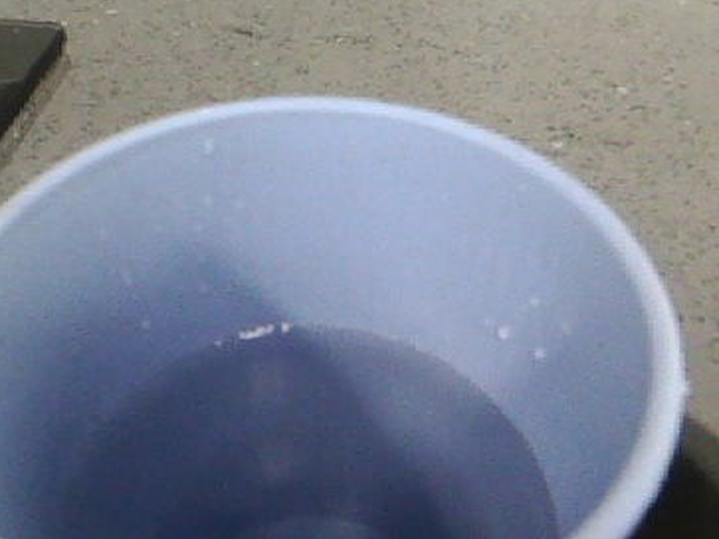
Please tell me the depth of the light blue ribbed cup at (298, 405) as seen from the camera. Roughly is fine. ~16 cm
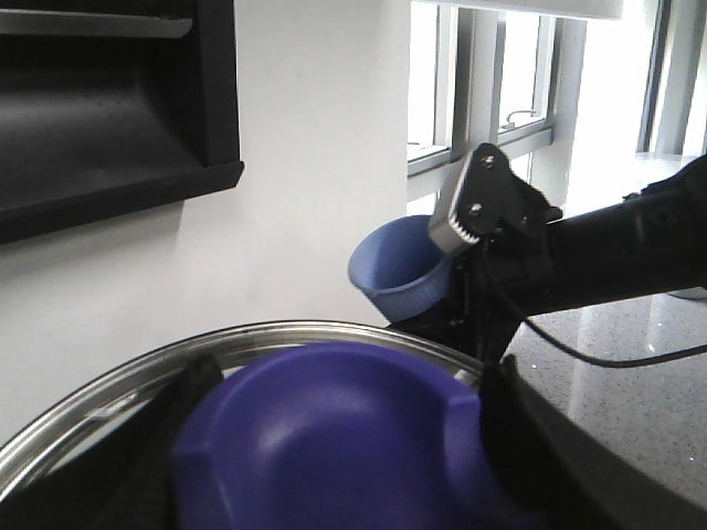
Please tell me the depth of the rounded blue knob at (333, 432) as seen from the camera. Roughly is fine. ~10 cm
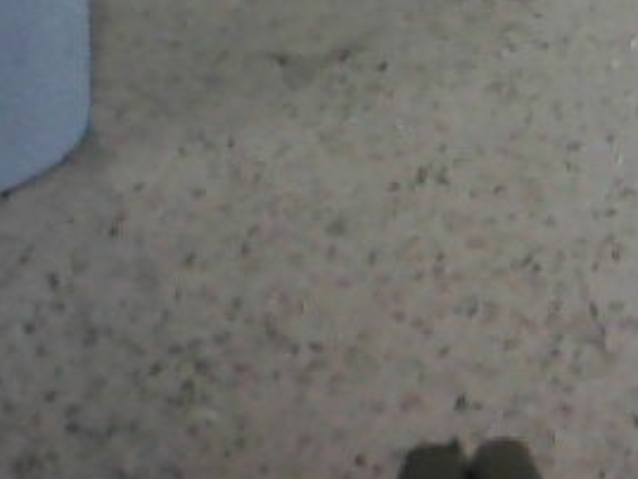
Please tell me the depth of pixel (209, 96) as seen from the camera. Roughly is fine. ~26 cm
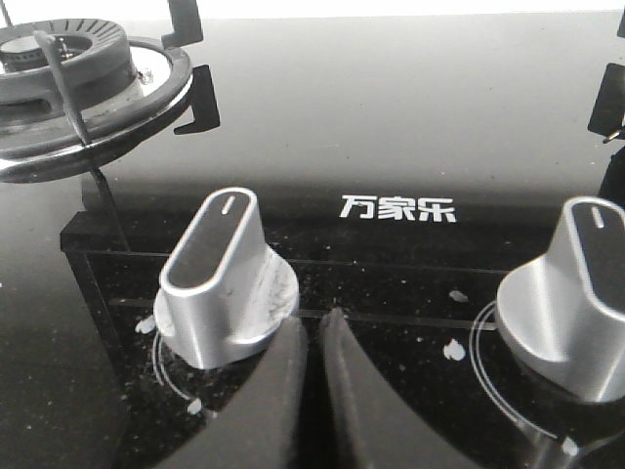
Please tell me the depth of pixel (518, 423) as seen from the camera. Roughly is fine. ~13 cm
